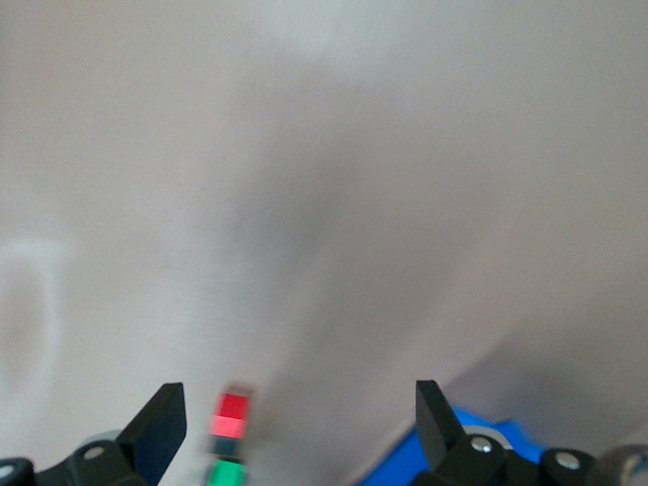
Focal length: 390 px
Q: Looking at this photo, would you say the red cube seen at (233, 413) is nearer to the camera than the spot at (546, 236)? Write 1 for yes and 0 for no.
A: 0
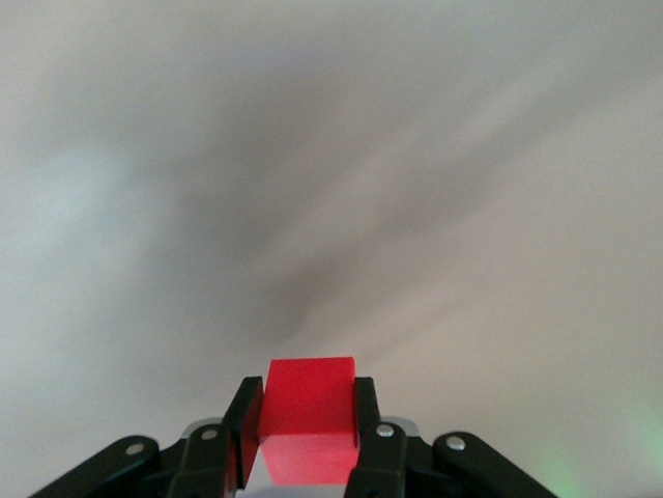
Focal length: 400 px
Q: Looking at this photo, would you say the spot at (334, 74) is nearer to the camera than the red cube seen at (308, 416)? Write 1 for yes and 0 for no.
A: 0
